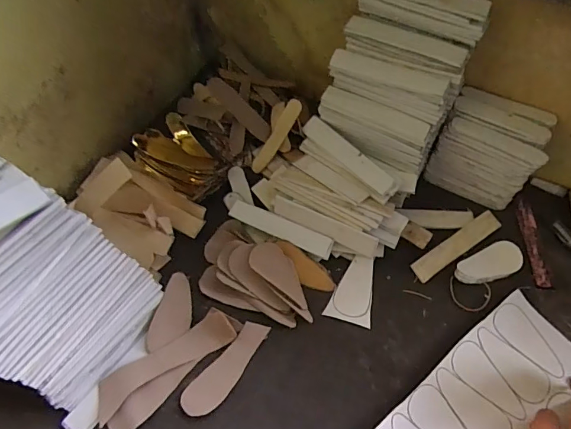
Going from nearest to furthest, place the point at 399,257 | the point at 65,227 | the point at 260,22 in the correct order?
the point at 65,227 → the point at 399,257 → the point at 260,22

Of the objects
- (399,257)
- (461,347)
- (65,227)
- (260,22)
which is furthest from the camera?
(260,22)

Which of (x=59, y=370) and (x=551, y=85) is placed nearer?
(x=59, y=370)

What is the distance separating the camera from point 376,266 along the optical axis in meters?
0.392

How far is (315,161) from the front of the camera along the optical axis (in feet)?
1.334

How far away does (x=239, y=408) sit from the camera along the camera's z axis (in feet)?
1.089

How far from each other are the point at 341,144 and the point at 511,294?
21.1 cm

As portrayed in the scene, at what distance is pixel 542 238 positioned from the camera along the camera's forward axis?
1.310ft

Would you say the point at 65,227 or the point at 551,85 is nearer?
the point at 65,227

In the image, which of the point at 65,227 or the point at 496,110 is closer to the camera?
the point at 65,227

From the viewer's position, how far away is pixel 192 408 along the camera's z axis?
32.9cm

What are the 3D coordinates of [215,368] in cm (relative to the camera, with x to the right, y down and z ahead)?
(-5.7, 12.7, 34.7)

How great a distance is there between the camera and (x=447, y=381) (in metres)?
0.331

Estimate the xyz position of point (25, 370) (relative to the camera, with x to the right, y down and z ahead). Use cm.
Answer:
(-17.7, 10.7, 30.1)

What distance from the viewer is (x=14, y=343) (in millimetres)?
295

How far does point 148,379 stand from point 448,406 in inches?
9.57

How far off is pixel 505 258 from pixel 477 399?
132 mm

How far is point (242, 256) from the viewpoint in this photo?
0.383 metres

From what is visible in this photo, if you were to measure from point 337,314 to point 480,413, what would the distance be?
0.457 ft

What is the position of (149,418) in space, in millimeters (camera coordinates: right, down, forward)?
(-104, 157, 329)

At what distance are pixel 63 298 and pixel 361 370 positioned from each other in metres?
0.237

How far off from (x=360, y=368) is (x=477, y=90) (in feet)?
0.924

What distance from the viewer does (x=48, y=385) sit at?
0.310 m
